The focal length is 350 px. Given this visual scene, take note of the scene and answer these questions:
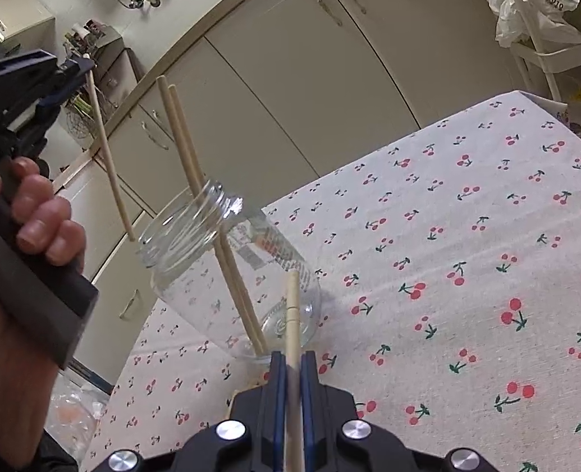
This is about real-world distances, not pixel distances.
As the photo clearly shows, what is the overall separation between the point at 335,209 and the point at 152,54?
5.372ft

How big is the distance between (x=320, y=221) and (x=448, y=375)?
0.695 ft

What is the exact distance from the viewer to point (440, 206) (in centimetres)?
23.7

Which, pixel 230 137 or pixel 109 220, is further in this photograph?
pixel 109 220

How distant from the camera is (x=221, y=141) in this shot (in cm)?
114.0

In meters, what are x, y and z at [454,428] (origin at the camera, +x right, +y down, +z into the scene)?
(0.072, 0.082, 0.122)

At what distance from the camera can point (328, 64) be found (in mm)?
872

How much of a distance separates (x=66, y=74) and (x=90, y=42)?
166.3 cm

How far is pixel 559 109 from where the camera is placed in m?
0.279

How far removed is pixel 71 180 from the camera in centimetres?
118.1

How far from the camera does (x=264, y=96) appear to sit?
0.990 meters

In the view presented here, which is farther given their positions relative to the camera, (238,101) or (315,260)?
(238,101)

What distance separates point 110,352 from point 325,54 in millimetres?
1221

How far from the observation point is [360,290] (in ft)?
0.757

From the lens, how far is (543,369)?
0.112 meters

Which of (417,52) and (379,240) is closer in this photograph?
(379,240)

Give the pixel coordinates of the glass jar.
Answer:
(230, 262)

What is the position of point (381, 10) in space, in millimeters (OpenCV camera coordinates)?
(223, -581, 719)
